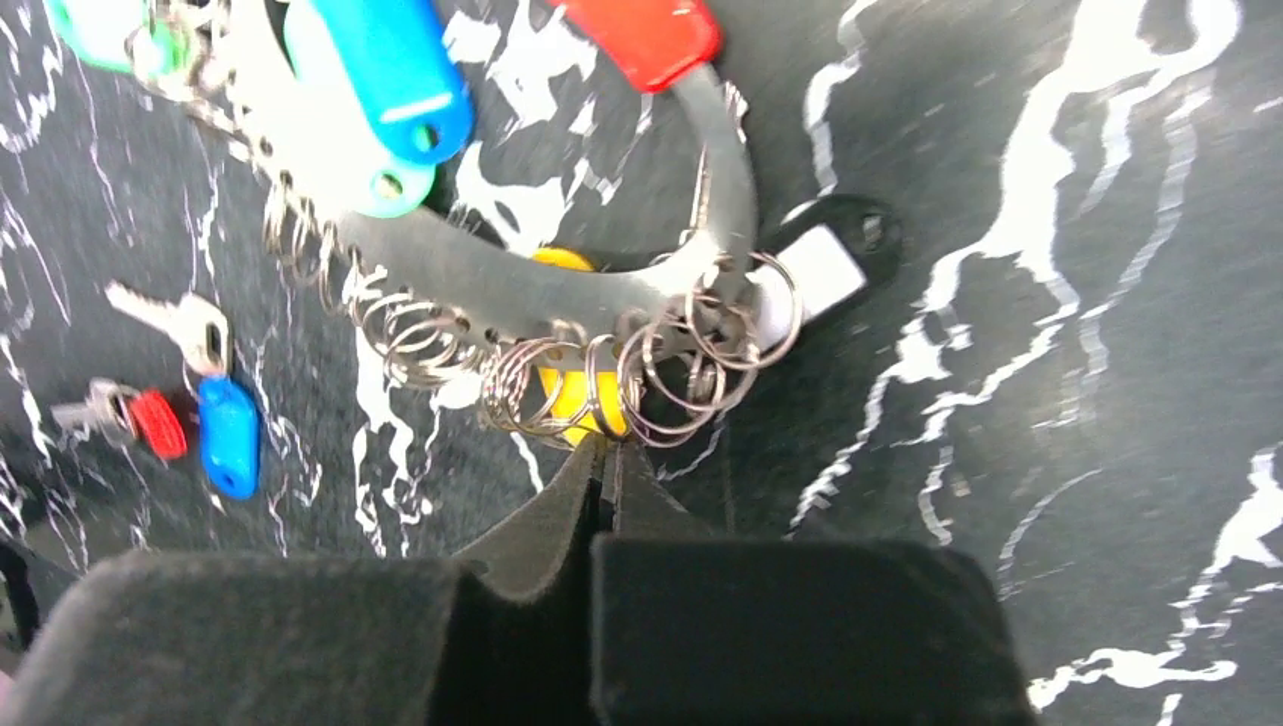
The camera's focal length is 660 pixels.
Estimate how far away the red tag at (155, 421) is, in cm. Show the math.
Actual size: about 2.4 cm
Edges: (142, 394), (175, 459)
Size in the image = sqrt((175 - 142)^2 + (459 - 394)^2) = 73 px
Distance = focal length * actual size / size in the image = 660 * 2.4 / 73 = 21.7 cm
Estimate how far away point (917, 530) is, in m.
0.142
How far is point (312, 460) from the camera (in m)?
0.207
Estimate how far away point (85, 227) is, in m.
0.206
